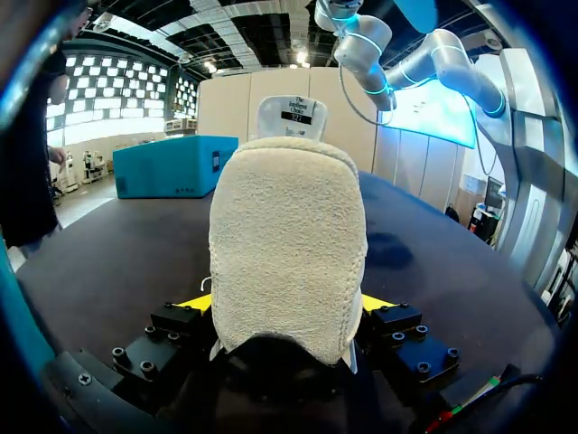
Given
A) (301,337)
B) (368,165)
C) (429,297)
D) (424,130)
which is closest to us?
(301,337)

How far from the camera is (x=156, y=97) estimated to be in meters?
3.846

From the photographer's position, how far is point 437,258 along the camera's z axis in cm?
21.3

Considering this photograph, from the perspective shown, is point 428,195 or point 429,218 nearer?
point 429,218

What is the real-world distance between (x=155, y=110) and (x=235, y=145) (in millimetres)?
5944

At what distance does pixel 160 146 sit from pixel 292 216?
43.3 cm

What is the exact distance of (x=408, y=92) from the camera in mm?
1315

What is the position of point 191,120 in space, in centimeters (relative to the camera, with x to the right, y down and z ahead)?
(-211.5, -220.5, 337.4)

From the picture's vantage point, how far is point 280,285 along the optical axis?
66 mm

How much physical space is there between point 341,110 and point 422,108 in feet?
3.065

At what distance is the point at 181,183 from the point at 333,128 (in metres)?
2.041

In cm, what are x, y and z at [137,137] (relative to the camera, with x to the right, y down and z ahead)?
(-417.1, -232.6, 370.7)

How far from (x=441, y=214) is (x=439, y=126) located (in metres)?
1.618

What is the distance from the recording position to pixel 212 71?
4.150 meters

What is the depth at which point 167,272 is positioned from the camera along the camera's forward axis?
0.552ft

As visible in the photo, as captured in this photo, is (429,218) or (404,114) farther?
(404,114)

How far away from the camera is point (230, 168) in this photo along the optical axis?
0.225 feet

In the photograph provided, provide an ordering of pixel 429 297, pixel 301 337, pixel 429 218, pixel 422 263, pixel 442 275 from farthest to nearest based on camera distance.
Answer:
pixel 429 218 → pixel 422 263 → pixel 442 275 → pixel 429 297 → pixel 301 337

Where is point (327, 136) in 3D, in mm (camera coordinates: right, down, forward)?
(464, -997, 2043)

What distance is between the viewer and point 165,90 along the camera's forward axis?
155.77 inches

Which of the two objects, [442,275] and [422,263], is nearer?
[442,275]

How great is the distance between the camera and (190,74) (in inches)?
170.50

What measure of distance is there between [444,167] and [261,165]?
112.77 inches
